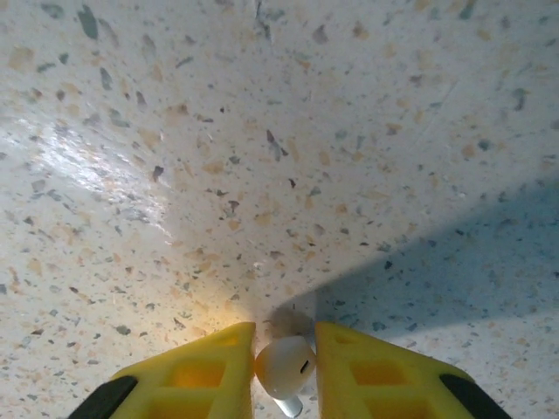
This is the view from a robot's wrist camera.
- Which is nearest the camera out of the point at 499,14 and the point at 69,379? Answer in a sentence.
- Of the two, the point at 499,14 and the point at 69,379, the one nearest the camera is the point at 499,14.
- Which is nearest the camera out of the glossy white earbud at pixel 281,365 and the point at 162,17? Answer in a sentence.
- Of the two, the glossy white earbud at pixel 281,365 and the point at 162,17, the one nearest the camera is the point at 162,17.
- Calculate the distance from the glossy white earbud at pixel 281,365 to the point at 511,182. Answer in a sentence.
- A straight line from the glossy white earbud at pixel 281,365 to the point at 511,182 would be 7.1 cm long.
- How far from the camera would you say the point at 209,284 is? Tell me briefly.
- The depth of the point at 209,284 is 8.7 cm.
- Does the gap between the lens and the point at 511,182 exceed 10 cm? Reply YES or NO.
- NO
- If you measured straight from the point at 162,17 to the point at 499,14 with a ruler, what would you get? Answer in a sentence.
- The point at 499,14 lies at a distance from the point at 162,17 of about 6.2 cm.
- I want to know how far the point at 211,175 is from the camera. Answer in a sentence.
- The estimated depth of the point at 211,175 from the camera is 7.4 cm.
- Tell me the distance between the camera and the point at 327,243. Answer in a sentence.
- The point at 327,243 has a depth from the camera of 8.3 cm.
